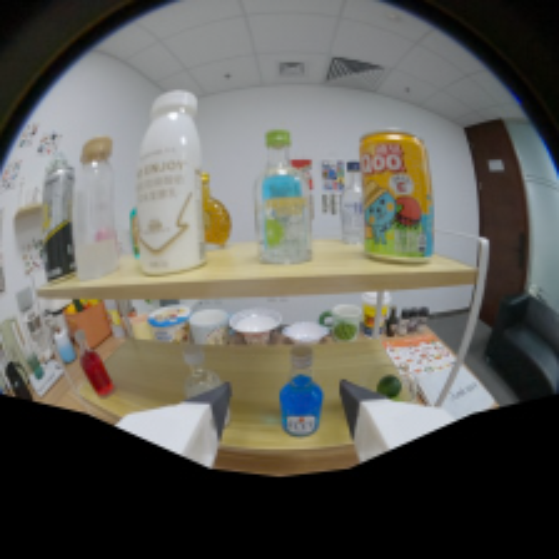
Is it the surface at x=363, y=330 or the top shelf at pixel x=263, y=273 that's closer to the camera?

Looks like the top shelf at pixel x=263, y=273.

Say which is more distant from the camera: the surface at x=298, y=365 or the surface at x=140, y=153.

I'd go with the surface at x=298, y=365.

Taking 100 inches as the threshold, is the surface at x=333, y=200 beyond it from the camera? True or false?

false

